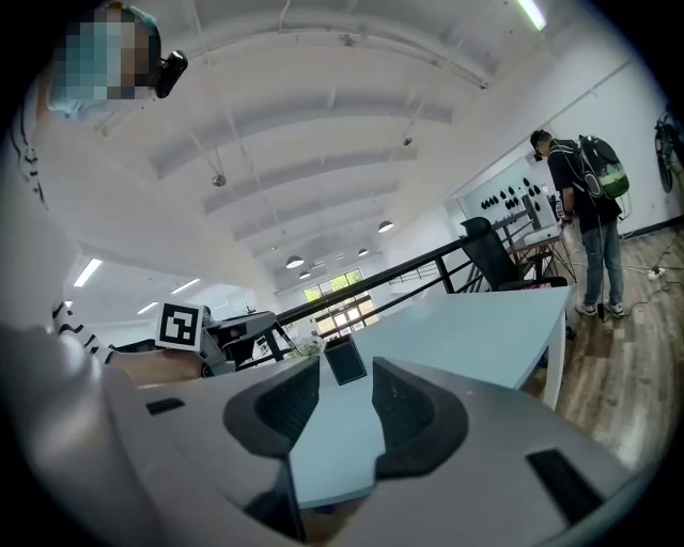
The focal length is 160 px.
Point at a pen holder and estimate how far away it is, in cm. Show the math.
Location: (345, 361)
Endpoints: (330, 365), (358, 353)
Span in the image = √((358 - 330)² + (365 - 353)²) = 30 px
Actual span ≈ 8.7 cm
Distance from the camera = focal length × actual span / span in the image = 160 × 8.7 / 30 = 46.4 cm
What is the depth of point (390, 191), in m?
5.349
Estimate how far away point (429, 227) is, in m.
5.034
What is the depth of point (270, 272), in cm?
650.4
